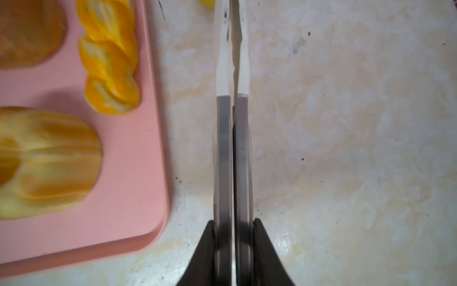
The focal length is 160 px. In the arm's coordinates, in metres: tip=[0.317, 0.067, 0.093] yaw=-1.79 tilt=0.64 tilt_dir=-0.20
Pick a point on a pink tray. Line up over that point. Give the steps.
Pink tray: at (116, 222)
Going straight down, the gripper lands at: (229, 231)
Error right in the picture: about -0.114 m
Error up in the picture: about -0.014 m, after correcting for the viewing angle (in raw pixels, the point is above the landing spot)
Picture right, in the arm's axes = (cos(yaw), sin(yaw)) = (cos(-1.79), sin(-1.79)) = (-0.217, -0.976)
Picture up, in the arm's axes = (-sin(yaw), cos(yaw)) = (0.976, -0.217)
Move = error right * picture right + error up * picture up = -0.114 * (-0.217, -0.976) + (-0.014) * (0.976, -0.217) = (0.011, 0.114) m
Target = tip + move = (0.317, 0.067) + (0.011, 0.114) = (0.328, 0.181) m
Length of the move = sqrt(0.011^2 + 0.114^2) = 0.115 m
Already lined up (within 0.02 m)? 0.115 >= 0.02, so no
